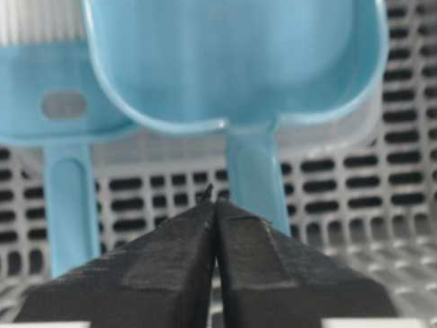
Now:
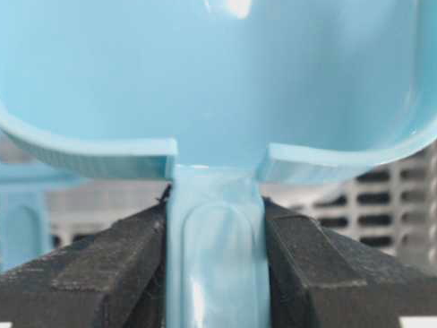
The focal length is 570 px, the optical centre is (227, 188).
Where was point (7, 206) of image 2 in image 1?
[56, 158]
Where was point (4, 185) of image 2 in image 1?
[52, 138]
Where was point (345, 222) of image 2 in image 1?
[377, 181]
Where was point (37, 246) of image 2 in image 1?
[84, 195]
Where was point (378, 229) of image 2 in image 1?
[410, 186]
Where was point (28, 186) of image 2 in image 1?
[75, 139]
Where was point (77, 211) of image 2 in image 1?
[120, 165]
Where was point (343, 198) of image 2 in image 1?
[374, 157]
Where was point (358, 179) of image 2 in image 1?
[388, 138]
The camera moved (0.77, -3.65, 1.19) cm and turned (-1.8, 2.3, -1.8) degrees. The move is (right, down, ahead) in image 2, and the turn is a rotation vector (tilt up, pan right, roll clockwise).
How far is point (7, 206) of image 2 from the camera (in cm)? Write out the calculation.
Match in image 1: (56, 158)
Lens distortion: small
With the camera's turn undone = (56, 158) rotated by (1.8, -2.3, 1.8) degrees = (32, 134)
Shift in y = 134 - 206 = -72 px
Pixels from centre = 134 - 188 = -54 px
Depth = (focal length × move down - pixels from centre × move ahead) / shift = (570 × (-3.65) - (-54) × 1.19) / (-72) = (-2080.5 - (-64.26)) / (-72) = -2016.24 / (-72) = 28.0 cm
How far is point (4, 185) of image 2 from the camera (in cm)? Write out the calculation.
Match in image 1: (52, 138)
Lens distortion: small
With the camera's turn undone = (52, 138) rotated by (1.8, -2.3, 1.8) degrees = (28, 113)
Shift in y = 113 - 185 = -72 px
Pixels from centre = 113 - 188 = -75 px
Depth = (focal length × move down - pixels from centre × move ahead) / shift = (570 × (-3.65) - (-75) × 1.19) / (-72) = (-2080.5 - (-89.25)) / (-72) = -1991.25 / (-72) = 27.7 cm
